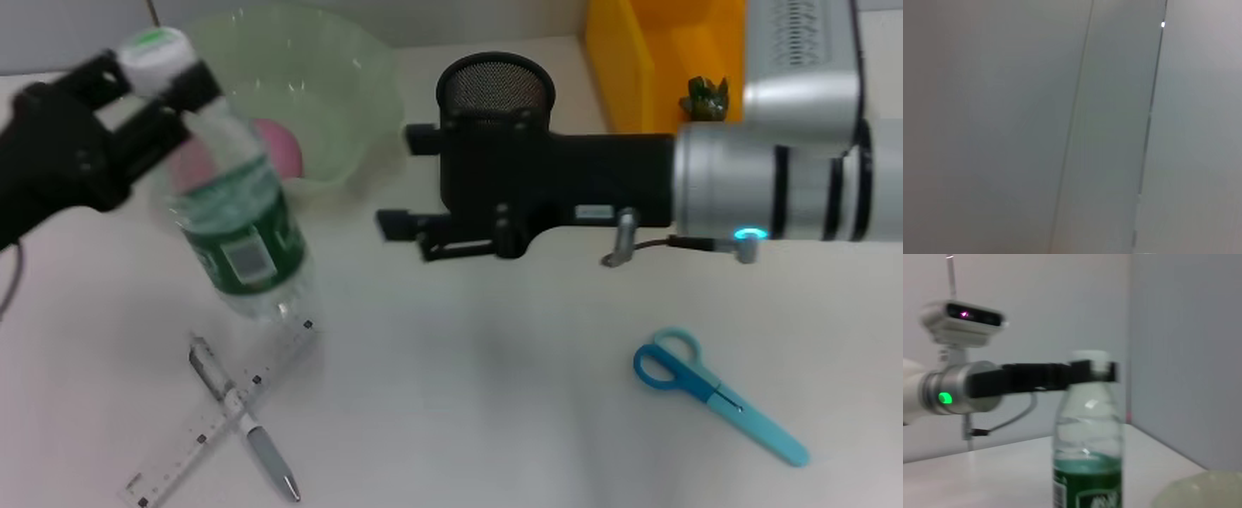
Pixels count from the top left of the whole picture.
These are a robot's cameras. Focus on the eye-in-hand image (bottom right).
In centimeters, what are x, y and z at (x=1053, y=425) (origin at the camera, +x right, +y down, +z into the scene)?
(-5.7, 10.9, 79.6)

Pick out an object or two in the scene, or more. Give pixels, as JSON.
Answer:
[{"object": "bottle", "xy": [1088, 455]}]

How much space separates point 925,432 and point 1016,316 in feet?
1.043

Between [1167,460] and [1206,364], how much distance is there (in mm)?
202

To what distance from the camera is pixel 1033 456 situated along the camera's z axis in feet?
2.220

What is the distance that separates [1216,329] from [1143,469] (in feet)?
0.909

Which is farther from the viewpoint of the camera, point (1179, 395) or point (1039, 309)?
point (1039, 309)

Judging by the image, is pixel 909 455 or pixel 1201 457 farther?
pixel 909 455

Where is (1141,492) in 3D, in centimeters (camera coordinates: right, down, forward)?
(10.5, 17.9, 52.1)

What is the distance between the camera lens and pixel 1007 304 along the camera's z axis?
69.9cm

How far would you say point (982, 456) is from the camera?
2.287ft

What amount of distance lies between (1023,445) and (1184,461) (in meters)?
0.349

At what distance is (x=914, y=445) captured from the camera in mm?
693

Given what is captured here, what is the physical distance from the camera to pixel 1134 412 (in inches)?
32.52

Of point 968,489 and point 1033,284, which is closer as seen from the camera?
point 968,489

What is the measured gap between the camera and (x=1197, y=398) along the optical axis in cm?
58.8

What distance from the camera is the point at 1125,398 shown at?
843 mm

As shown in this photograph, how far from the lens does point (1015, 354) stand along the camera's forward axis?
0.729 meters
